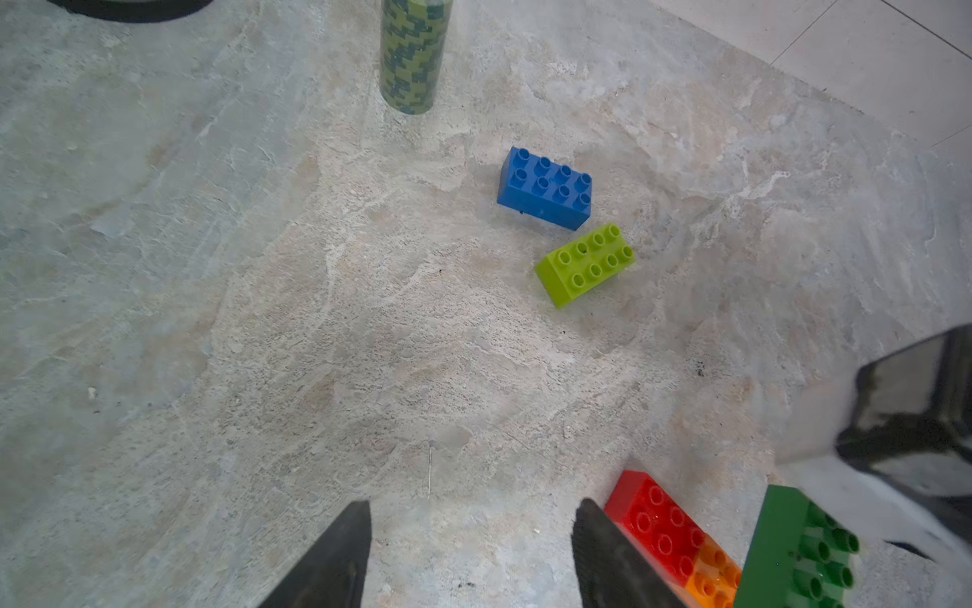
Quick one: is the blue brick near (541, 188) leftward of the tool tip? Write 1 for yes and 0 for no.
0
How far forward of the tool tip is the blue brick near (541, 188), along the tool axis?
17.1 cm
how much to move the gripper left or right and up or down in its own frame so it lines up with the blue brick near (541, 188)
4.5 cm right, then 5.8 cm up
